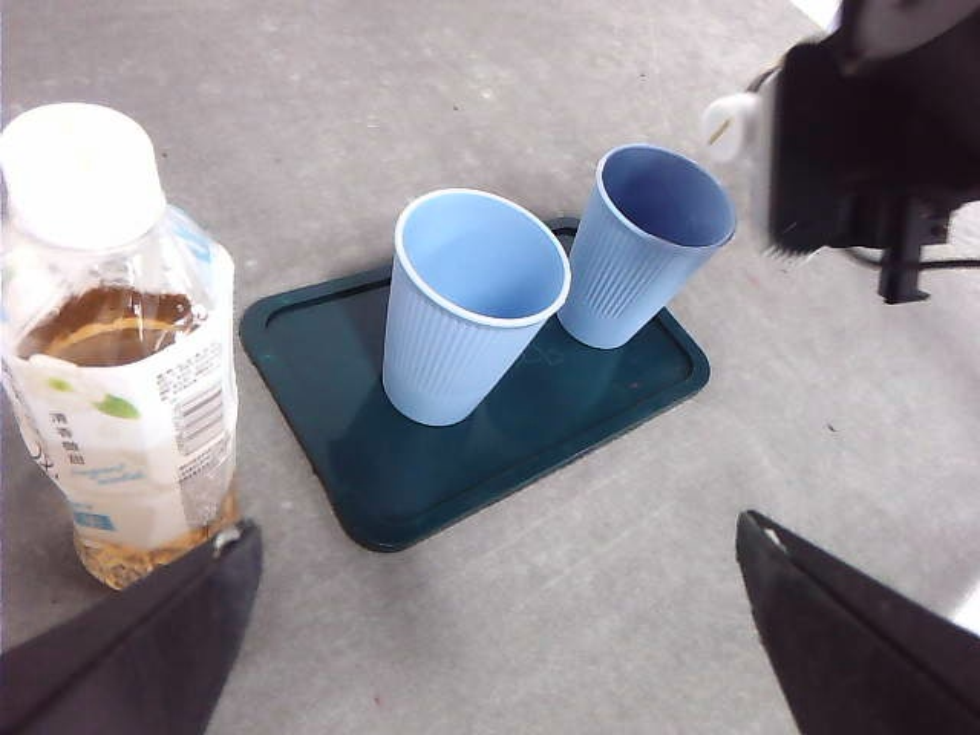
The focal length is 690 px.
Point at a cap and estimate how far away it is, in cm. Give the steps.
Position in the image: (77, 160)
Edge pixels: (67, 103), (95, 248)
Size in the image = sqrt((95 - 67)^2 + (248 - 103)^2) = 148 px
Physical size ≈ 3.3 cm
Distance from the camera = focal length * physical size / size in the image = 690 * 3.3 / 148 = 15.4 cm
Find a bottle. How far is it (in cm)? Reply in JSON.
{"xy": [117, 287], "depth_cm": 17.0}
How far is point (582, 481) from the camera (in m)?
0.40
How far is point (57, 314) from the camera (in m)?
0.17
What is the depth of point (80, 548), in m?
0.28
